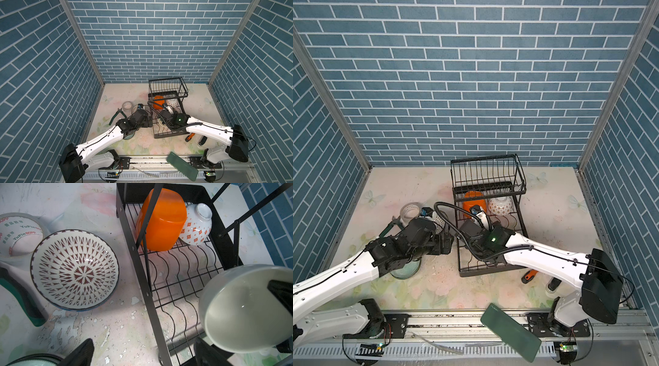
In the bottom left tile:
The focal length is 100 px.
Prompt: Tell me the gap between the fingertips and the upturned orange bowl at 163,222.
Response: Distance from the claw tips to the upturned orange bowl at 163,222 is estimated at 7.9 in.

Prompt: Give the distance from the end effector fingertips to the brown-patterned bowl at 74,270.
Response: The distance from the fingertips to the brown-patterned bowl at 74,270 is 6.9 in.

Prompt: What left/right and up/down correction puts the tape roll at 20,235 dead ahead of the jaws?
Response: Relative to where the gripper currently aims, the tape roll at 20,235 lies 10.1 in left and 3.0 in up.

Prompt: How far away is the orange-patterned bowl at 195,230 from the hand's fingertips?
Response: The gap from the gripper tips to the orange-patterned bowl at 195,230 is around 11.6 in.

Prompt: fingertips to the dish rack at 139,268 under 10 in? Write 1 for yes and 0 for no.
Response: 1

